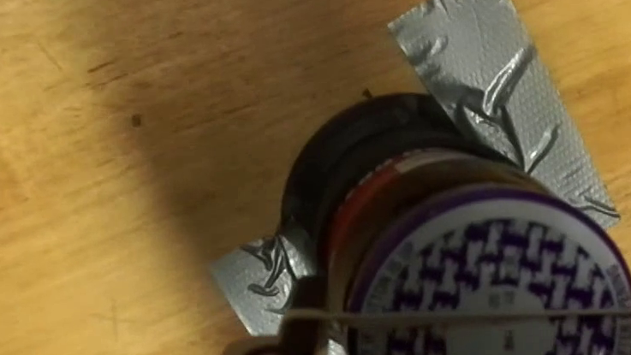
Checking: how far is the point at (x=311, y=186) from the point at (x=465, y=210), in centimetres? 12.2 centimetres
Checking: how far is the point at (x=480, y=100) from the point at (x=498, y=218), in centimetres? 13.0 centimetres
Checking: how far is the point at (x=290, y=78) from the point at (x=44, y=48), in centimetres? 9.3 centimetres
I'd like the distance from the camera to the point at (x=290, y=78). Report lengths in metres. 0.254 metres
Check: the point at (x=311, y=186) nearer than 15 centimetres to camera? no
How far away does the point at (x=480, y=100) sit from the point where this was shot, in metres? 0.254 metres
